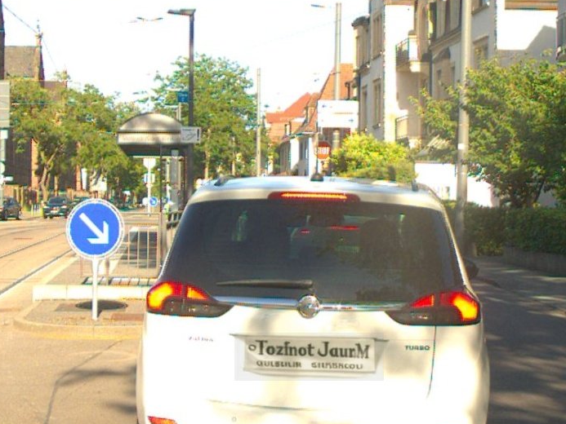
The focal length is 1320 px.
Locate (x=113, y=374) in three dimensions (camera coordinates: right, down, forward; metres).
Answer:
(-1.47, 1.35, 11.43)

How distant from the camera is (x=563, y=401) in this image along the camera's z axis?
10.6m

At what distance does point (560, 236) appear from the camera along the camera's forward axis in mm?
27068

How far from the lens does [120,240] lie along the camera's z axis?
14996 millimetres

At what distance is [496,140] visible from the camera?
35.2m

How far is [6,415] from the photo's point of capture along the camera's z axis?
30.5 feet

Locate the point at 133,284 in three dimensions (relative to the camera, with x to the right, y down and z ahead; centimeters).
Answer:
(-209, 96, 1834)

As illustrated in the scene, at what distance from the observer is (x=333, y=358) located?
6.26m

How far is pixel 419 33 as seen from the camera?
2616 inches

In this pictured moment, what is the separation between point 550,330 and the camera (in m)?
16.3

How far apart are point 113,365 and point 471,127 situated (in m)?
24.2

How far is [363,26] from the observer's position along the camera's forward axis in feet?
247

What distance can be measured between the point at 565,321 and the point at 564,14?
80.9ft

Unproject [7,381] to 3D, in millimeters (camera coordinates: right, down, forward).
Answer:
(-2306, 1351, 11006)
